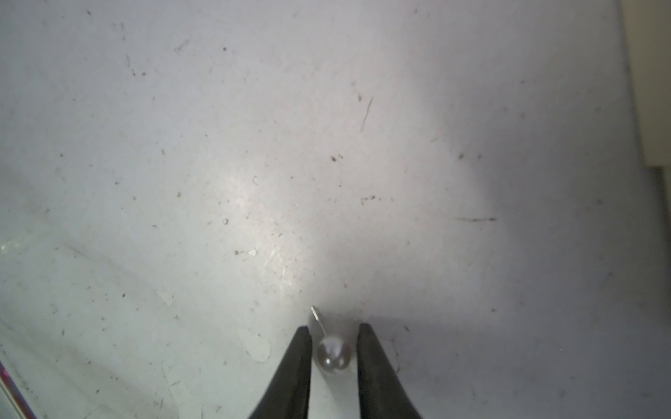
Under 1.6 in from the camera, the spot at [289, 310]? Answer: no
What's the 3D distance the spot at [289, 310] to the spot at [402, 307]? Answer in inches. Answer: 1.8
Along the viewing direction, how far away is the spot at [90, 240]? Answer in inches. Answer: 4.2
